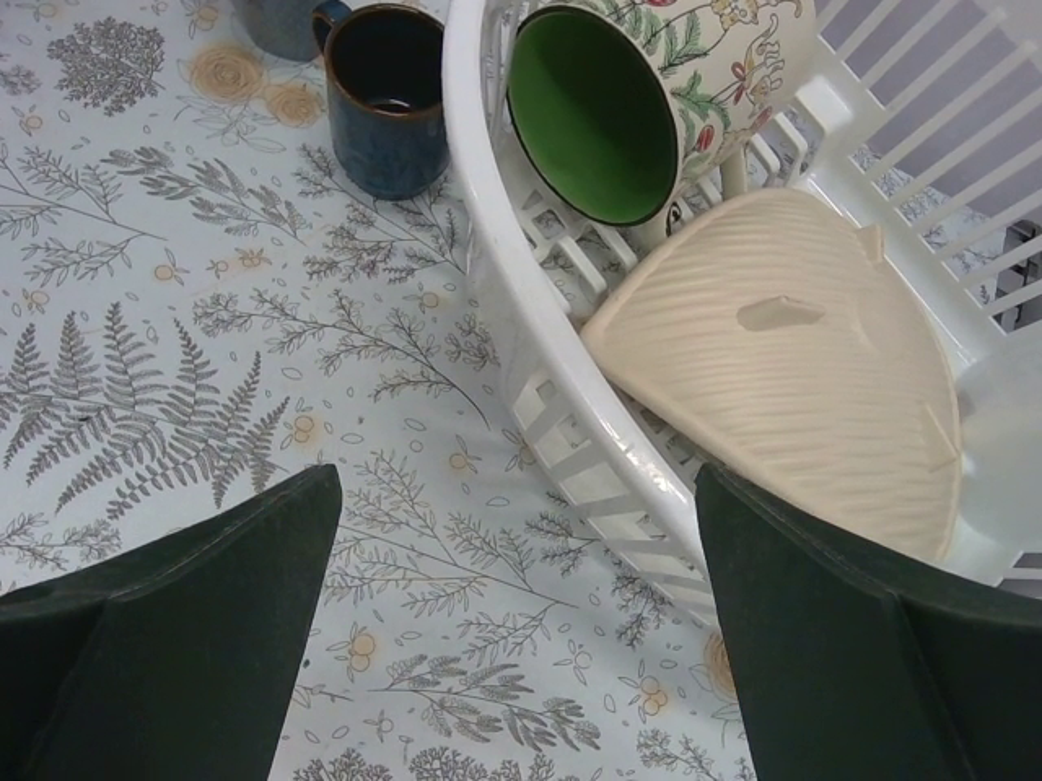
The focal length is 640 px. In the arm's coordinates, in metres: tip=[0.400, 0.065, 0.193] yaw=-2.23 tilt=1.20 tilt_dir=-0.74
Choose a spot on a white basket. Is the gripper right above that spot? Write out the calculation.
White basket: pixel (621, 464)
Going straight down, the gripper lands at: (441, 548)
Error right in the image ≈ 0.033 m
Error up in the image ≈ 0.009 m
Image right, in the arm's axes = (cos(yaw), sin(yaw)) = (cos(-2.23), sin(-2.23)) = (-0.612, -0.790)
Image up, in the arm's axes = (-sin(yaw), cos(yaw)) = (0.790, -0.612)
Move = error right × image right + error up × image up = 0.033 × (-0.612, -0.790) + 0.009 × (0.790, -0.612) = (-0.013, -0.032) m
Target = tip + move = (0.400, 0.065) + (-0.013, -0.032) = (0.387, 0.033) m
Length of the move = √((-0.013)² + (-0.032)²) = 0.035 m
Lined up (within 0.02 m)? 0.035 ≥ 0.02, so no
